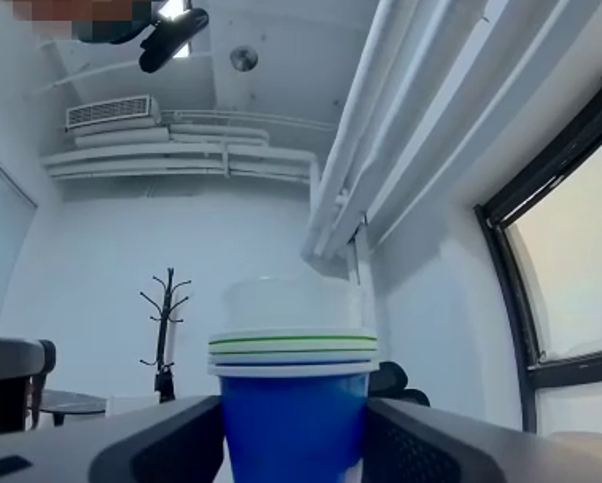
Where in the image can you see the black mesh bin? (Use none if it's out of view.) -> none
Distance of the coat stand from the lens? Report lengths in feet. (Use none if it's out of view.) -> 5
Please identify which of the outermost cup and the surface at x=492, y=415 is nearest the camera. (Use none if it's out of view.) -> outermost cup
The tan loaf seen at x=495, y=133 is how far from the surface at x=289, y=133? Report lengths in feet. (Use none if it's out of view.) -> none
